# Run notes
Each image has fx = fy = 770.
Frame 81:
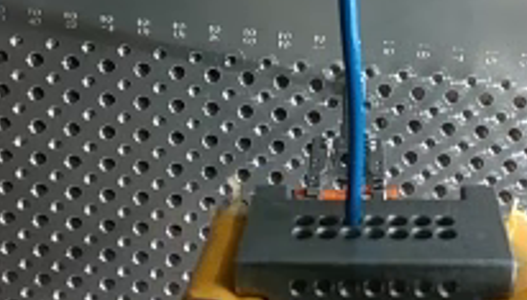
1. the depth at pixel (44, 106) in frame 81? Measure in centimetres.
46.8cm from the camera.
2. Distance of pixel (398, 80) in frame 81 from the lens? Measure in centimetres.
That's 43.9cm.
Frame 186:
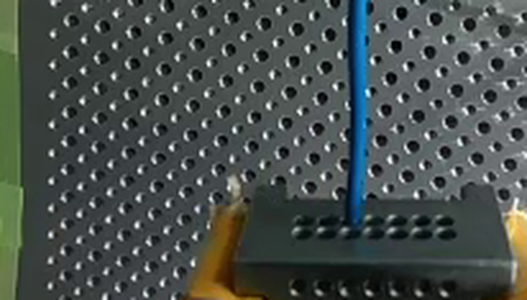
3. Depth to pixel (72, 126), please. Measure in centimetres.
Somewhere near 51.9cm.
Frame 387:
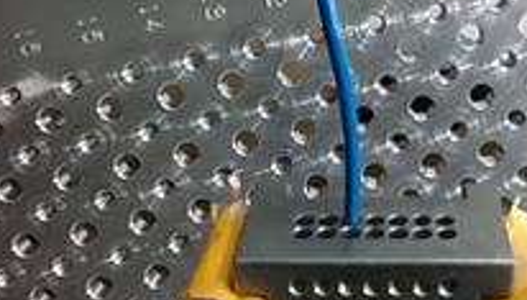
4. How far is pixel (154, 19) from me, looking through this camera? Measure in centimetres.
Looks like 25.2cm.
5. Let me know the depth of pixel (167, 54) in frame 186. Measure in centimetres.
Looks like 48.5cm.
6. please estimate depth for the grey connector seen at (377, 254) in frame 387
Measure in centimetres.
Maybe 10.5cm.
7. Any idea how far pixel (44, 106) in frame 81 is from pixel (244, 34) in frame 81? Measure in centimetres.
I'd say 12.4cm.
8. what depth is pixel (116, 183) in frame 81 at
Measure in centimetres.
Roughly 48.0cm from the viewpoint.
